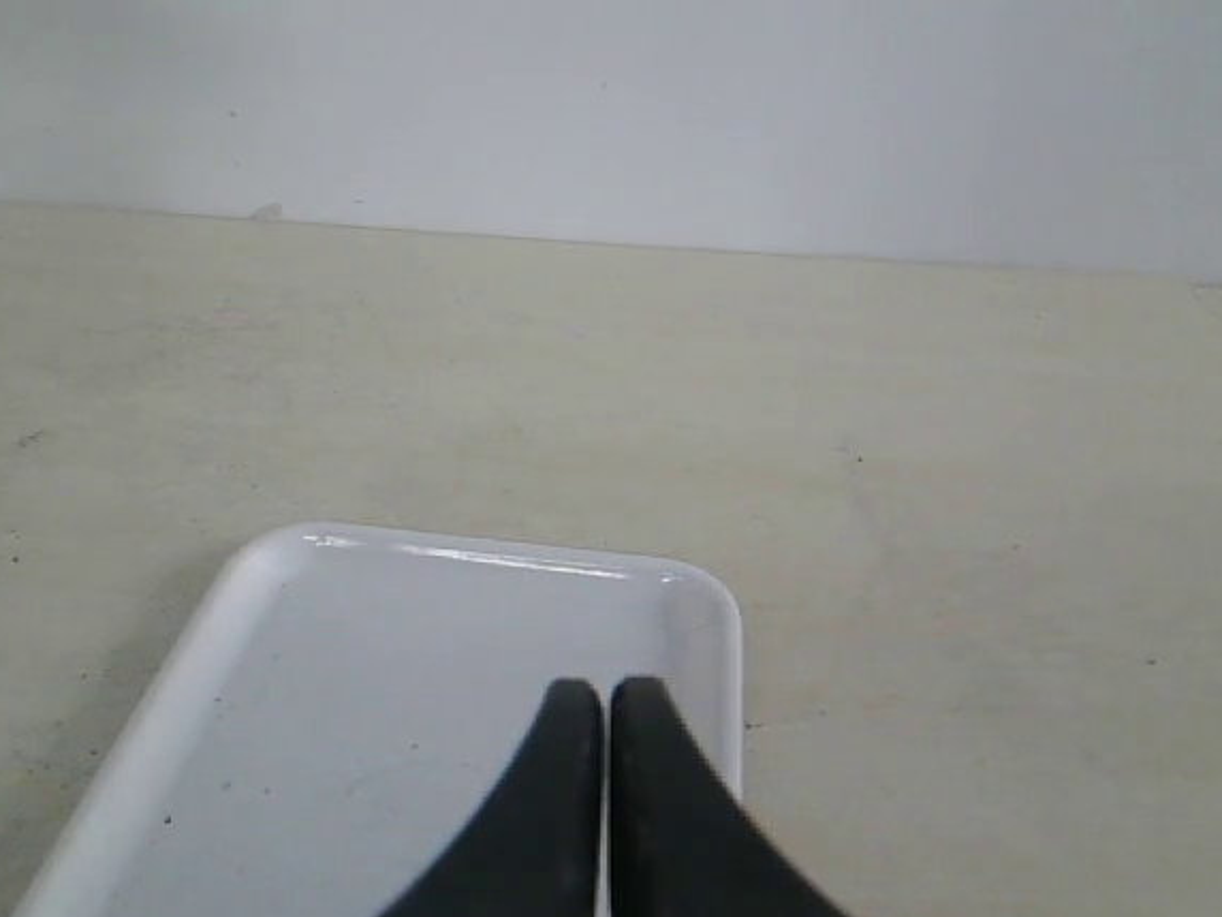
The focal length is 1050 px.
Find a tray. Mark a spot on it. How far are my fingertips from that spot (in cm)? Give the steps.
Where the fingertips would meet: at (615, 748), depth ~ 12.0 cm
Tray: at (347, 693), depth ~ 36.3 cm
Ahead = object depth - fingertip depth = 36.3 - 12.0 = 24.3 cm
Right of the fingertips ~ -9.3 cm
Down from the fingertips ~ 4.5 cm
Distance = sqrt(ahead**2 + right**2 + down**2) = sqrt(24.3**2 + (-9.3)**2 + 4.5**2) = 26.4 cm
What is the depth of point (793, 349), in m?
0.575
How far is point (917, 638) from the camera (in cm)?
40.0
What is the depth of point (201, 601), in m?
0.397
